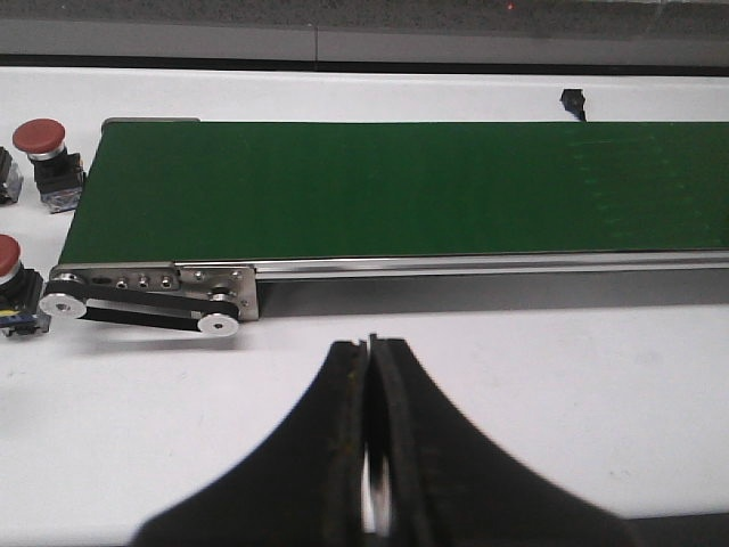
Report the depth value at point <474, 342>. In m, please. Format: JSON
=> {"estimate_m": 0.431}
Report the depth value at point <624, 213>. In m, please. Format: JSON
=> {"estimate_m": 0.428}
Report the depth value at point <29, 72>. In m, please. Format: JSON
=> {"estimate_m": 0.612}
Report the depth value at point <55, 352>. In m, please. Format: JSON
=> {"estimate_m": 0.404}
